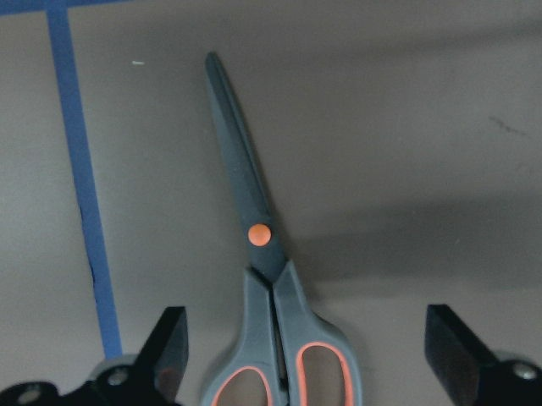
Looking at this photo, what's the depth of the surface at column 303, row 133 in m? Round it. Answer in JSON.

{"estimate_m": 0.18}

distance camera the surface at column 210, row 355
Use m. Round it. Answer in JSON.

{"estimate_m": 0.20}

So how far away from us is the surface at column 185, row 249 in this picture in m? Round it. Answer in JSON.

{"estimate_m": 0.20}

